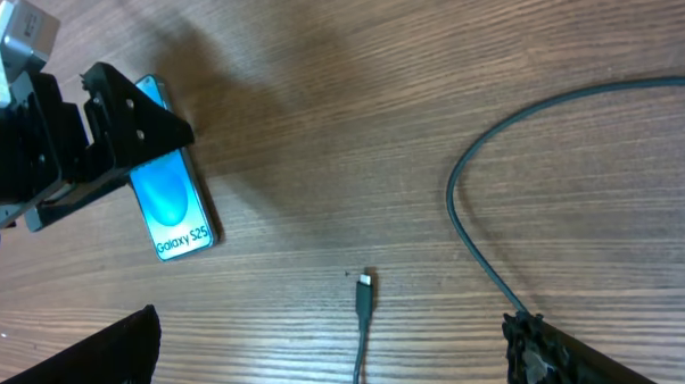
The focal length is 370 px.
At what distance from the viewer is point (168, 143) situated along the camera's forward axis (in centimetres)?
25.2

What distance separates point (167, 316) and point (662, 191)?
36.7 centimetres

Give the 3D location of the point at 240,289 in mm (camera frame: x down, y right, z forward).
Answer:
(78, -82, 293)

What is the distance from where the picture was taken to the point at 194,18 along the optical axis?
0.275m

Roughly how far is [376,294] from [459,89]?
0.460 ft

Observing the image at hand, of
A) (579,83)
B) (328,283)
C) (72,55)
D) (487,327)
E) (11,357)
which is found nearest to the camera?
(579,83)

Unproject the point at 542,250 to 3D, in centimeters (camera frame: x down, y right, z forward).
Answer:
(3.3, 11.1, 20.6)

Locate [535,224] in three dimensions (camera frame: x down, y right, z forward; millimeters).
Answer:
(18, 107, 206)

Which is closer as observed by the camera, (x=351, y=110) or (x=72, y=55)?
(x=351, y=110)

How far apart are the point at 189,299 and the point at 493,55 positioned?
0.297m

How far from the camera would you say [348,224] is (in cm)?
24.9

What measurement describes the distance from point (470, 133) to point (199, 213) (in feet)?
0.673

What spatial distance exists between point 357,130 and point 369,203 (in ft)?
0.158

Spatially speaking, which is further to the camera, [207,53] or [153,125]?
[207,53]

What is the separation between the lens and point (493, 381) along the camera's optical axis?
22.6cm

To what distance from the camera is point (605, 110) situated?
0.613ft

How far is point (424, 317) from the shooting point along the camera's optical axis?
238 mm

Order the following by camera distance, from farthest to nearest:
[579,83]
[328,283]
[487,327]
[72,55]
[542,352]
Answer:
1. [72,55]
2. [328,283]
3. [487,327]
4. [579,83]
5. [542,352]

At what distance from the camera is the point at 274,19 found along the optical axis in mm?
250

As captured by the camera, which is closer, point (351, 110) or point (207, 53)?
point (351, 110)

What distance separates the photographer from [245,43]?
0.261m

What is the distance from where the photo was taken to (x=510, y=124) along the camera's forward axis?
0.203 metres

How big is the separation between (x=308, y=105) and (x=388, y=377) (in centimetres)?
19.5
